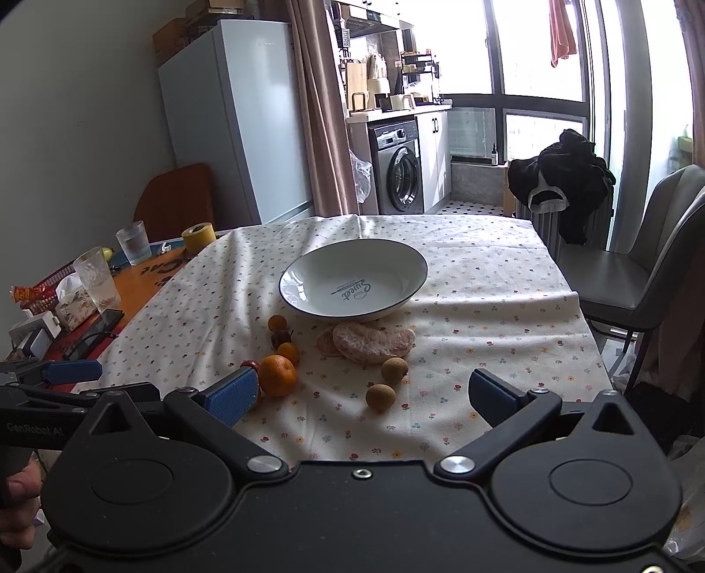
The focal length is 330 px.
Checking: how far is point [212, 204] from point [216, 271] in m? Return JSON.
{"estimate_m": 0.9}
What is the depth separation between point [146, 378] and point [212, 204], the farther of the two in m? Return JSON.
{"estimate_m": 0.9}
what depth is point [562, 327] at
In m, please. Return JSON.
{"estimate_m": 0.3}
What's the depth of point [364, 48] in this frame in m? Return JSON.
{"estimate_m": 2.3}
